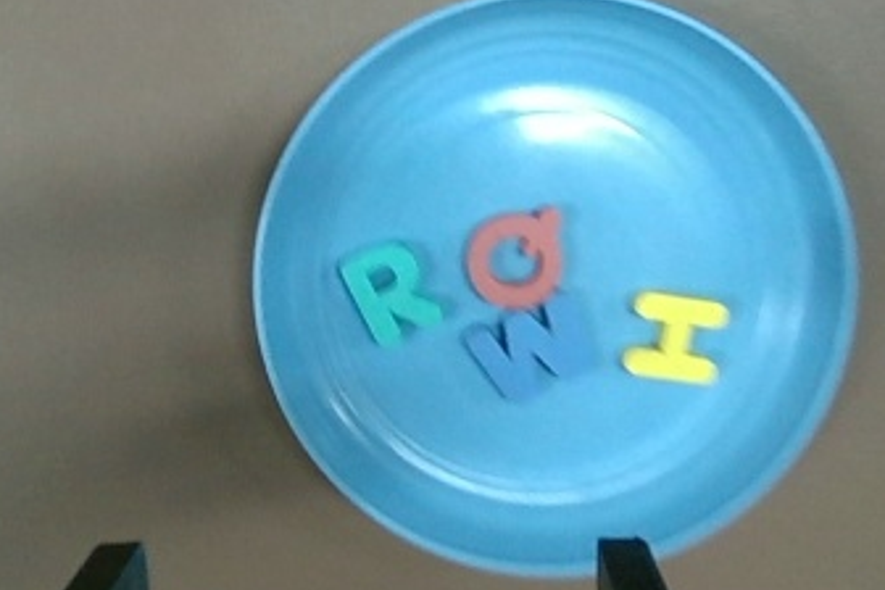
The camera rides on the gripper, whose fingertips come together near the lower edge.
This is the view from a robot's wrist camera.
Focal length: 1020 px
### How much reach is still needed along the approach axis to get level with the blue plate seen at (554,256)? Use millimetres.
187mm

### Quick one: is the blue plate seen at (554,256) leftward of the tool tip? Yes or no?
No

